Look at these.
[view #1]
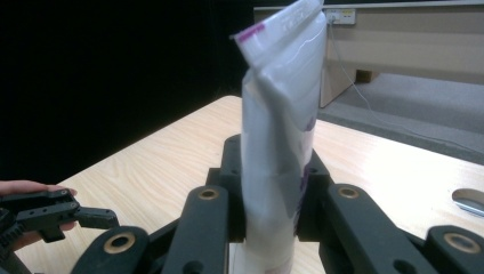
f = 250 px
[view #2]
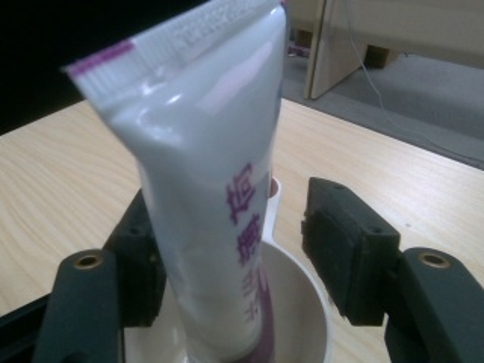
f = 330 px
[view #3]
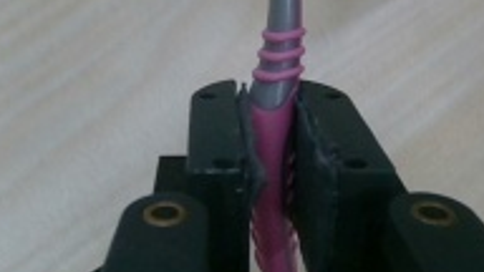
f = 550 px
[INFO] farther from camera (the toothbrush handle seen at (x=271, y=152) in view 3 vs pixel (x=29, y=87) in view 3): pixel (x=29, y=87) in view 3
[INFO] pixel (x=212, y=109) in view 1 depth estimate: 63 cm
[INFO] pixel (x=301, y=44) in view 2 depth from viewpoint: 212 cm
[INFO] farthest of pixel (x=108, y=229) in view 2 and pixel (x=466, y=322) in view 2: pixel (x=108, y=229) in view 2
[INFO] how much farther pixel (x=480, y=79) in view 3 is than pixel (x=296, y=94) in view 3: 8 cm
